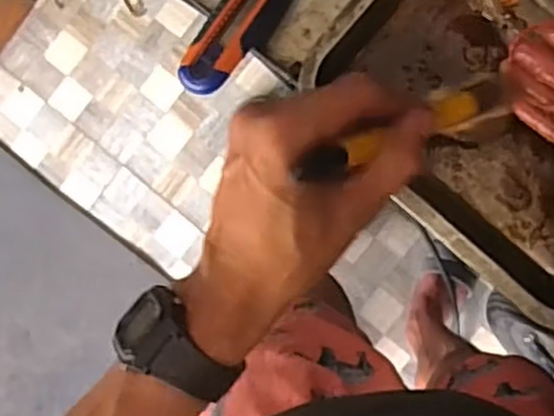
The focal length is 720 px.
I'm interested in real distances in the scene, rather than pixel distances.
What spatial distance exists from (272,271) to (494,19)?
0.813ft

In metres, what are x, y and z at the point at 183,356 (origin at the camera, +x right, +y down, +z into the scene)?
(-0.042, 0.069, 0.356)

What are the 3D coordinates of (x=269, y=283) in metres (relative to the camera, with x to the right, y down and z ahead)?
(-0.002, 0.035, 0.354)

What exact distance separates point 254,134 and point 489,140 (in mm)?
207

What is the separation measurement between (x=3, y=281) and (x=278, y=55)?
123.3 cm

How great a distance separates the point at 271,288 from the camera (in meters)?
0.355

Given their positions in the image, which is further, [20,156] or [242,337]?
[20,156]

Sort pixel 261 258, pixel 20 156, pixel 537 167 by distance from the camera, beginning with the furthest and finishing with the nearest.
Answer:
1. pixel 20 156
2. pixel 537 167
3. pixel 261 258

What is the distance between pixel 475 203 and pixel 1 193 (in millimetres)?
1302

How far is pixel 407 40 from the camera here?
490 mm

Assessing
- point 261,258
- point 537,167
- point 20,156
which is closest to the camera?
point 261,258

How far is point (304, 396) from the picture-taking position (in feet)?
1.959

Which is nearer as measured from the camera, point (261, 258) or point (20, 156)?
point (261, 258)

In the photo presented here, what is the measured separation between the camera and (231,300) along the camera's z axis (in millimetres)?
358

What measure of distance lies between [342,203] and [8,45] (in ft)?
4.465

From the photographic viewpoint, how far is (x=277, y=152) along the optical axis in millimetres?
331

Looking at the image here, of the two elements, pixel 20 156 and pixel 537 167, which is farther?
pixel 20 156

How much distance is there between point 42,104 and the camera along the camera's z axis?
5.046 feet

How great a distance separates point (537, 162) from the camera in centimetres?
47.2

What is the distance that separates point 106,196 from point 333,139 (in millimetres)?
1234

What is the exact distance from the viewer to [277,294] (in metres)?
0.356

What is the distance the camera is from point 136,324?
1.187 ft

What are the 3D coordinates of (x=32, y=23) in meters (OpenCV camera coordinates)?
(-0.489, -0.377, 1.510)
